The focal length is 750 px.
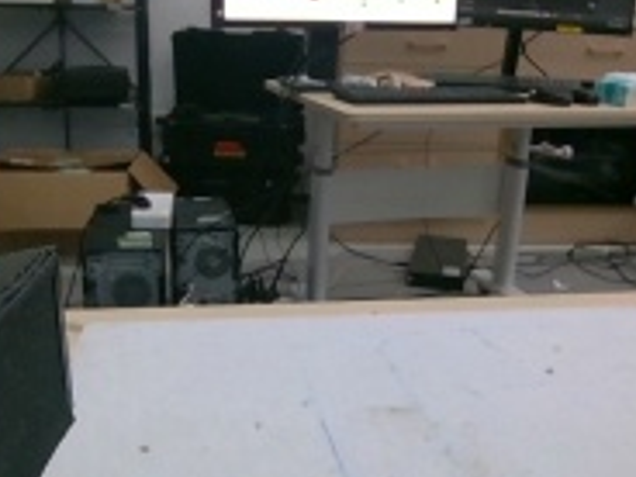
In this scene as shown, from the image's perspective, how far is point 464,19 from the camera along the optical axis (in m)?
1.971

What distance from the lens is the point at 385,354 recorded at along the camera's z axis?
1.495ft

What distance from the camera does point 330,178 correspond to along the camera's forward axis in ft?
6.538

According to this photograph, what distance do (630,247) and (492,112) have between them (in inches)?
66.54

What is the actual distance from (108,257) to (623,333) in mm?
1231

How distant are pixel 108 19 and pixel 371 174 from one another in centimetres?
171.5

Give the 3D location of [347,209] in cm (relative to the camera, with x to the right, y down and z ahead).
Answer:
(7.9, -8.0, 208.8)

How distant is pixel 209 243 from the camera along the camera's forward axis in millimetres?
1788

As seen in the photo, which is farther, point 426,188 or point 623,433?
point 426,188

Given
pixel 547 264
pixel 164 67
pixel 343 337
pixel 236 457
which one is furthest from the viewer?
pixel 164 67

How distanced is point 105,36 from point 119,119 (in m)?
0.356

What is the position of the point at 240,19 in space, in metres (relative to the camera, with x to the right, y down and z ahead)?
(-0.183, -0.513, 1.760)

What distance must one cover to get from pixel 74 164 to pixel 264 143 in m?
0.712

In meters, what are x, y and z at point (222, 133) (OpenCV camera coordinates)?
(-0.368, -0.405, 2.893)

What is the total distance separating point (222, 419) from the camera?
375 mm

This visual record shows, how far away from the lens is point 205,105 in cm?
314.8

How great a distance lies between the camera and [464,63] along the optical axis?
2728 mm

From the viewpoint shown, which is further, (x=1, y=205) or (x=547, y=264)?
(x=547, y=264)

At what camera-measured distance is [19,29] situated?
3172mm

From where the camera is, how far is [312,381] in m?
0.416

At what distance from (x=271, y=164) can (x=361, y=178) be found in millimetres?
887

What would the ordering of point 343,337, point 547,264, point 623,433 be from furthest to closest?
1. point 547,264
2. point 343,337
3. point 623,433

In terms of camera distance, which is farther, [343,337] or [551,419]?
[343,337]
